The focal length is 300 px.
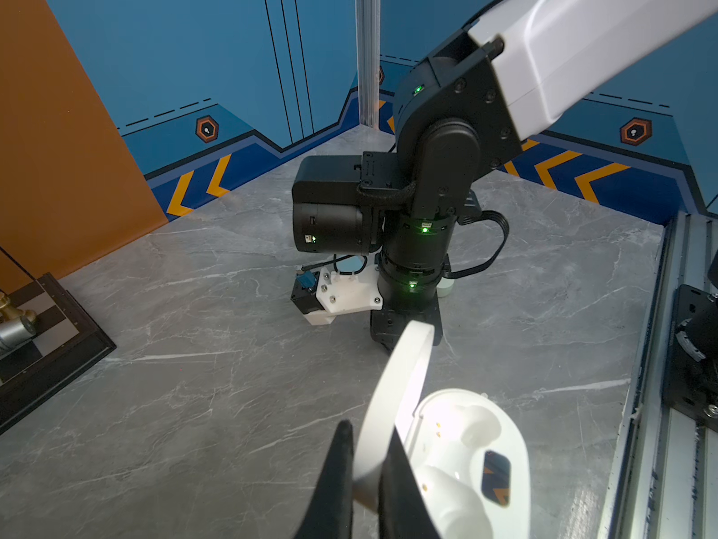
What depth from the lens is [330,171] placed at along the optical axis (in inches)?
8.64

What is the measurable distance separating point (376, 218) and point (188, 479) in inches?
11.52

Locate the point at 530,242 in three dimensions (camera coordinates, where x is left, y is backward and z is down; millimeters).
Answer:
(-288, -497, -43)

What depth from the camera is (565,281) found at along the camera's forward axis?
0.44 m

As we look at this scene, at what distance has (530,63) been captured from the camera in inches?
5.68

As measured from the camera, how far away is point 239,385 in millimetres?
356

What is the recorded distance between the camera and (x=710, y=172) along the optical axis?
1.600 feet

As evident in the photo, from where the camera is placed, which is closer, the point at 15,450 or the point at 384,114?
the point at 15,450

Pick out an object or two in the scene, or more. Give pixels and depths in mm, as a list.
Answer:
- open charging case [512,447]: 104 mm

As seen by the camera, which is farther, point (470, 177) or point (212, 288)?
point (212, 288)

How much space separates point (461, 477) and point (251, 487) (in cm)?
27.0

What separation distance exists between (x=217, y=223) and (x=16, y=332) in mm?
287

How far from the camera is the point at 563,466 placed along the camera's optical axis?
28.9 centimetres

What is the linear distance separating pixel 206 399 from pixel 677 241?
0.74m

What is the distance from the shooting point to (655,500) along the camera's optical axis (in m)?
0.27

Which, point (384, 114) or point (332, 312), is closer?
point (332, 312)

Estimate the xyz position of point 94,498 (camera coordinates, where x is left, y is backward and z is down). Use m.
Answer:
(0.243, -0.290, 0.198)

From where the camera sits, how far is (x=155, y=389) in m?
0.36
